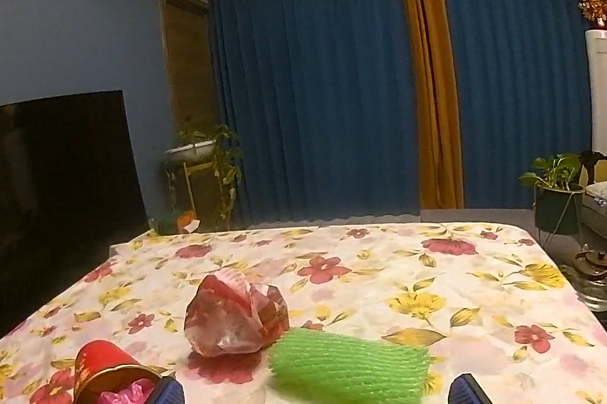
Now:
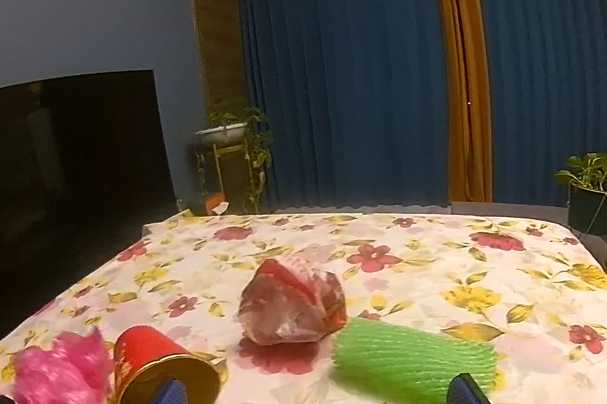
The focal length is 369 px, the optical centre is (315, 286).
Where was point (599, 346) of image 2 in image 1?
[546, 345]
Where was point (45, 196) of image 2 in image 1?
[19, 219]
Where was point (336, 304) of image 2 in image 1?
[277, 316]
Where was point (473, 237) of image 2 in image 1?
[425, 244]
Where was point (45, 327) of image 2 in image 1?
[16, 347]
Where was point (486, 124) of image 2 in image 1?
[455, 131]
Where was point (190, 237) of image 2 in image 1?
[153, 257]
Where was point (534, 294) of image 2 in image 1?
[481, 296]
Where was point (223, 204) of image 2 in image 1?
[195, 222]
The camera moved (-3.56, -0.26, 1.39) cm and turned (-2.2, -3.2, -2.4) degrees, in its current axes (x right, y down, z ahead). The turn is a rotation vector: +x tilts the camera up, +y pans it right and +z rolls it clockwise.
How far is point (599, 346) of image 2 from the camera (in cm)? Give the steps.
Match in image 1: (546, 345)
Lens distortion: too large to triangulate
Depth: about 25.5 cm
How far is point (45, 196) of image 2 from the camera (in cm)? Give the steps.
Match in image 1: (19, 219)
Lens distortion: too large to triangulate
Depth: about 101.2 cm
